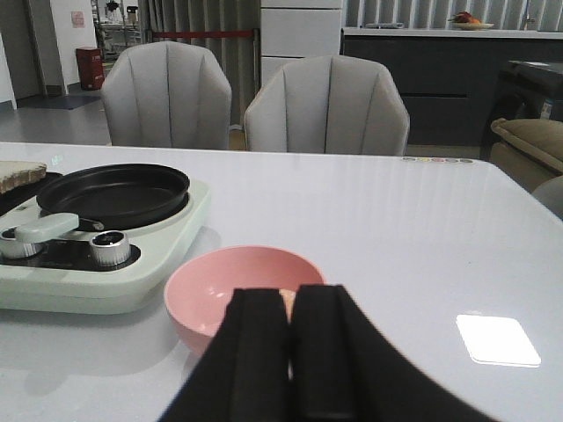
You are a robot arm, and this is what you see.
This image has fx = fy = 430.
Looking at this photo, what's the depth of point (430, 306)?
Approx. 43.5 cm.

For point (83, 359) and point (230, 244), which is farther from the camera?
Point (230, 244).

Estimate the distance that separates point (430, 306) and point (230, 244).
Approx. 24.2 cm.

